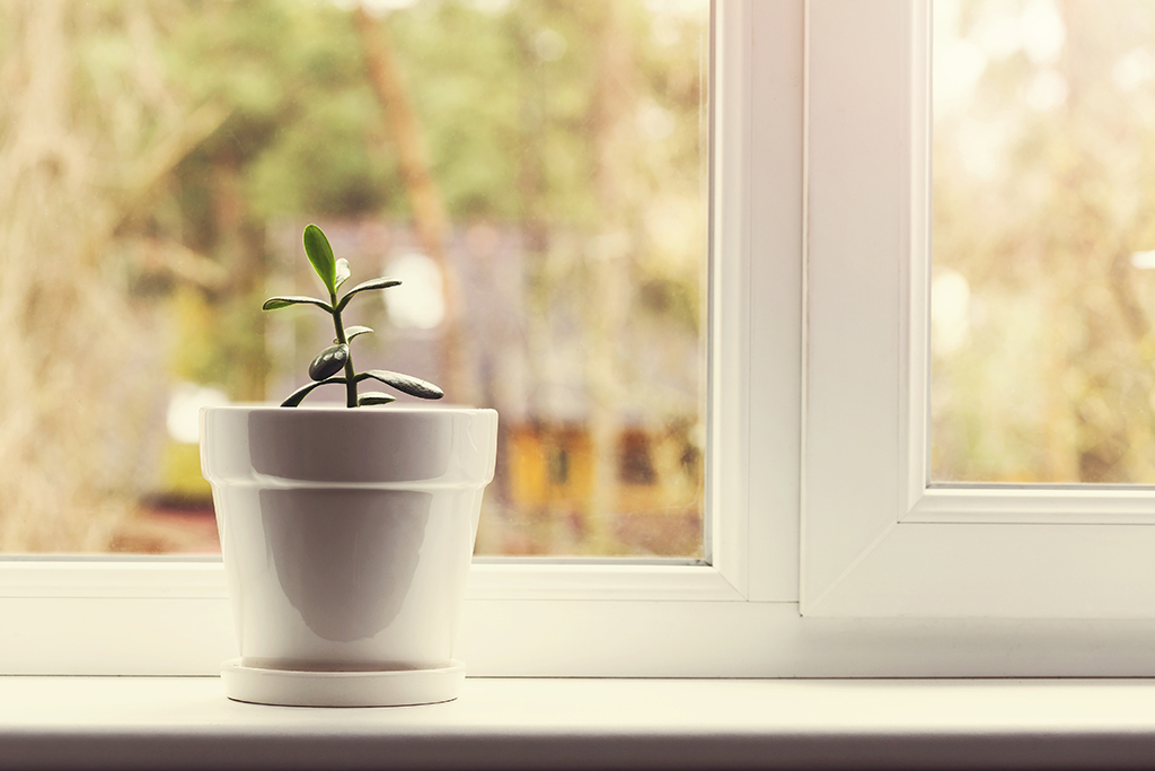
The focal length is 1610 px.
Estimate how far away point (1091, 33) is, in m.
0.806
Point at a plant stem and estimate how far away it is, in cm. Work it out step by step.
Pixel: (347, 360)
Edge pixels: (333, 292), (354, 405)
Size in pixels = √((354 − 333)² + (405 − 292)²) = 115 px
Real size ≈ 5.0 cm
Depth = focal length × real size / size in pixels = 1610 × 5.0 / 115 = 70.0 cm
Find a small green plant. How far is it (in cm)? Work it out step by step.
Pixel: (344, 336)
Edge pixels: (305, 228), (375, 403)
Size in pixels = √((375 − 305)² + (403 − 228)²) = 188 px
Real size ≈ 8.1 cm
Depth = focal length × real size / size in pixels = 1610 × 8.1 / 188 = 69.4 cm
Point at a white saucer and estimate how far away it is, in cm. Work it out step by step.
Pixel: (341, 686)
Edge pixels: (226, 684), (461, 684)
Size in pixels = 461 − 226 = 235 px
Real size ≈ 9.7 cm
Depth = focal length × real size / size in pixels = 1610 × 9.7 / 235 = 66.5 cm
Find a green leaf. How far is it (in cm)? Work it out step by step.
Pixel: (403, 383)
Edge pixels: (359, 374), (443, 394)
Size in pixels = √((443 − 359)² + (394 − 374)²) = 86 px
Real size ≈ 3.7 cm
Depth = focal length × real size / size in pixels = 1610 × 3.7 / 86 = 69.3 cm
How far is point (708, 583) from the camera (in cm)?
76.5
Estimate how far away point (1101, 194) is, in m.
0.807
